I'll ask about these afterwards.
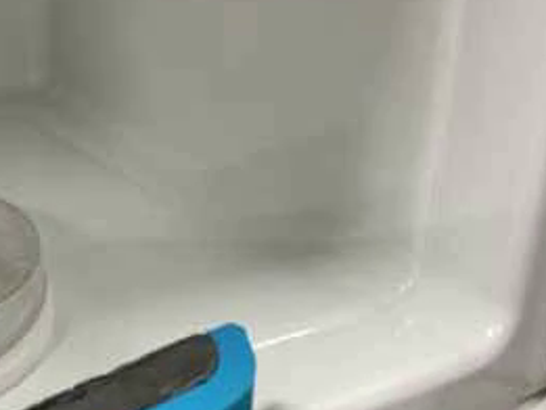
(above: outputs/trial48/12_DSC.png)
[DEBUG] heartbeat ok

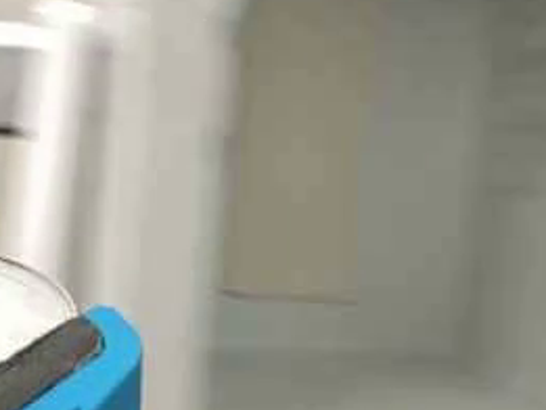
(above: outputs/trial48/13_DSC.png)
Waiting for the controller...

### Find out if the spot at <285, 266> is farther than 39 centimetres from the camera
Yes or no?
yes

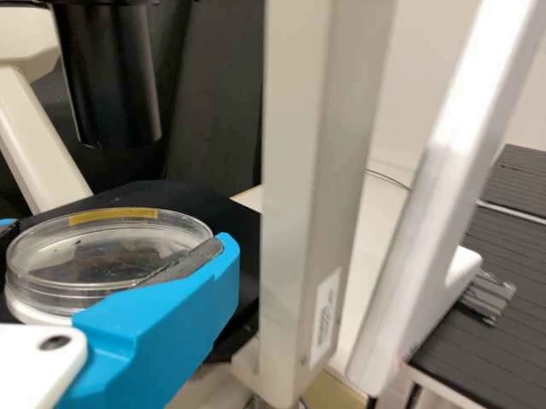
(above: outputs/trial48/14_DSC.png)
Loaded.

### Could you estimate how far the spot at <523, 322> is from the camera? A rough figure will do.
about 26 centimetres

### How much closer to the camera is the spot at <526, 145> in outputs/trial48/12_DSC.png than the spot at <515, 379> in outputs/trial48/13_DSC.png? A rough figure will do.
40 centimetres

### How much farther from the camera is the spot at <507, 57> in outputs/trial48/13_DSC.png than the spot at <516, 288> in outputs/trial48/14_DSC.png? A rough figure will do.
38 centimetres

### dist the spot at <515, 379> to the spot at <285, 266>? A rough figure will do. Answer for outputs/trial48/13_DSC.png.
about 17 centimetres

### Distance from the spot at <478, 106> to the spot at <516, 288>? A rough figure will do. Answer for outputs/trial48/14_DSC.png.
about 20 centimetres

